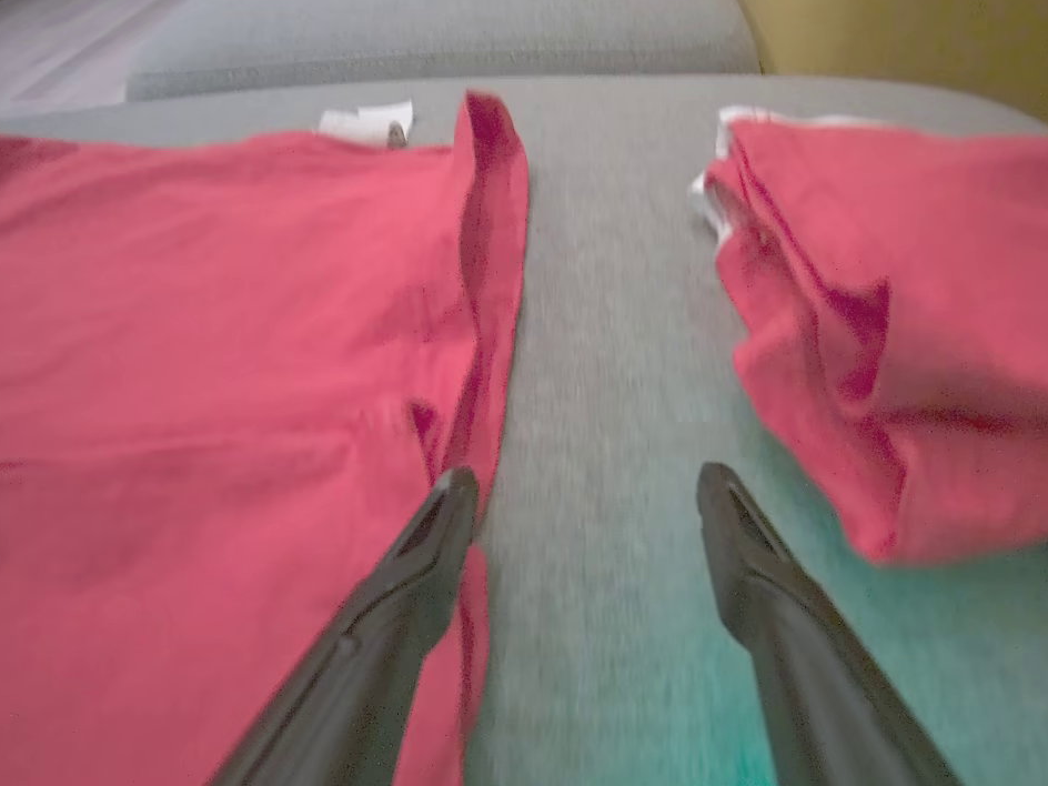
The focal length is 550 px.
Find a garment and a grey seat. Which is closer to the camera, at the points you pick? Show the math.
Garment: pixel (1009, 293), depth ~ 10.4 cm
Grey seat: pixel (240, 41), depth ~ 42.0 cm
Comparison: 10.4 < 42.0
Closer: garment
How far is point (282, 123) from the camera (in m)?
0.239
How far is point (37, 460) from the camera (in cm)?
13.0
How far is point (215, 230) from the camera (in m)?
0.183
